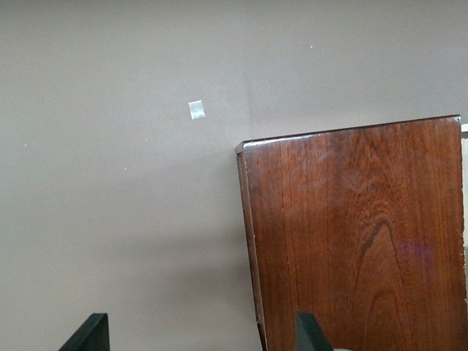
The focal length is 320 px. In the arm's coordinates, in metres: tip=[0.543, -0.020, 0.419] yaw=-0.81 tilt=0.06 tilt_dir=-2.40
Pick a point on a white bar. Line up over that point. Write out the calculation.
White bar: at (467, 127)
Where the gripper would land: (217, 200)
Gap right in the image ≈ 0.324 m
Gap up in the image ≈ 0.114 m
Image right, in the arm's axes = (cos(yaw), sin(yaw)) = (cos(-0.81), sin(-0.81)) = (0.689, -0.724)
Image up, in the arm's axes = (-sin(yaw), cos(yaw)) = (0.724, 0.689)
Move = gap right * image right + gap up * image up = 0.324 * (0.689, -0.724) + 0.114 * (0.724, 0.689) = (0.306, -0.156) m
Goal = tip + move = (0.543, -0.020) + (0.306, -0.156) = (0.849, -0.176) m
Length of the move = sqrt(0.306^2 + (-0.156)^2) = 0.343 m
Already lined up (within 0.02 m)? 0.343 >= 0.02, so no
